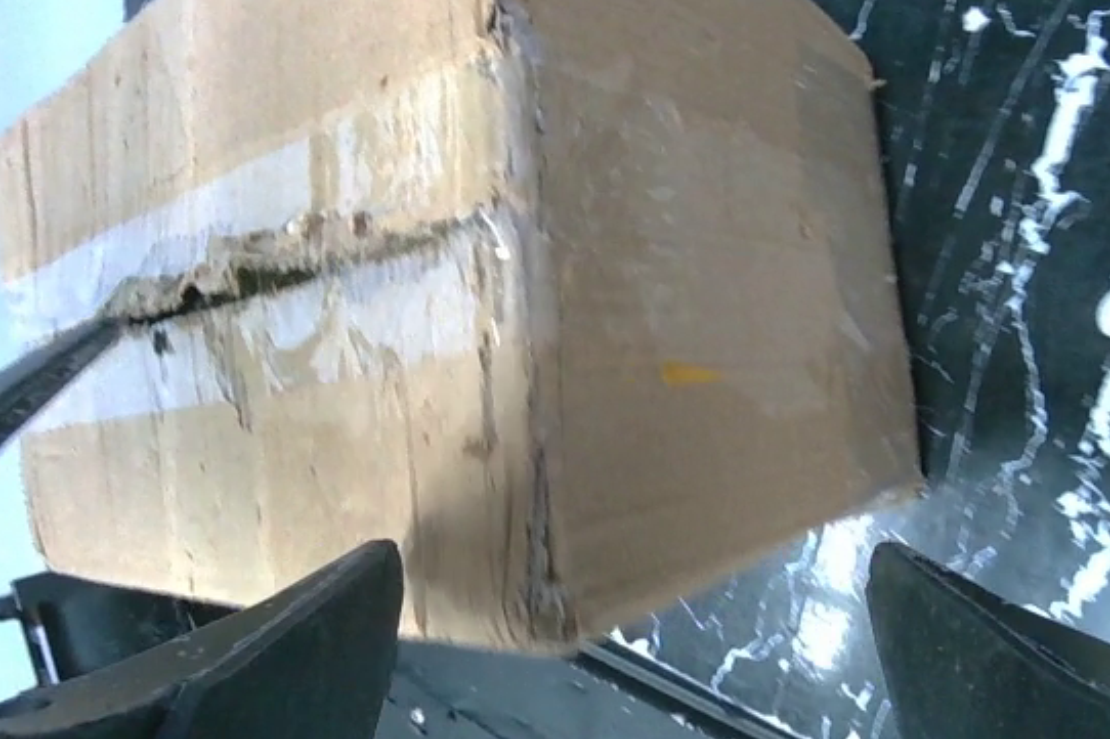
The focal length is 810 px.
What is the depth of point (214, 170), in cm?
17.3
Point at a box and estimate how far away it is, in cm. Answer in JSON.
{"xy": [515, 234], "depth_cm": 12.6}
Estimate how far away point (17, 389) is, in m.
0.17
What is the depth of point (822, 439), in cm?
20.6
